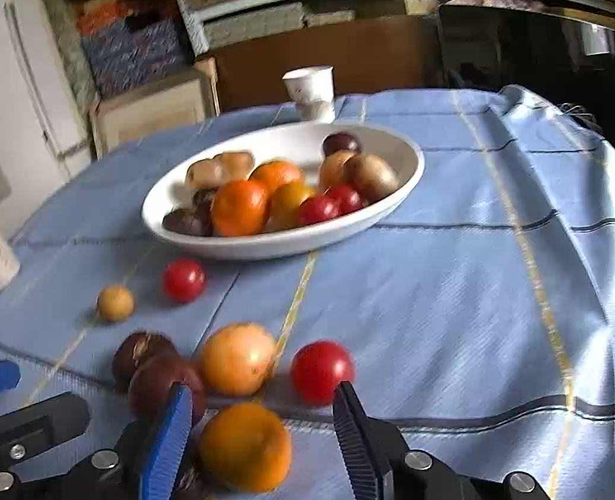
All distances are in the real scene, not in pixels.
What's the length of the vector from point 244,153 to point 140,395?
about 0.285 metres

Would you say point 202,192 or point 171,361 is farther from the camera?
point 202,192

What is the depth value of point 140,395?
about 0.148 metres

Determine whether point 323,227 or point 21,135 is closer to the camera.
point 323,227

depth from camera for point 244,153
about 0.376 metres

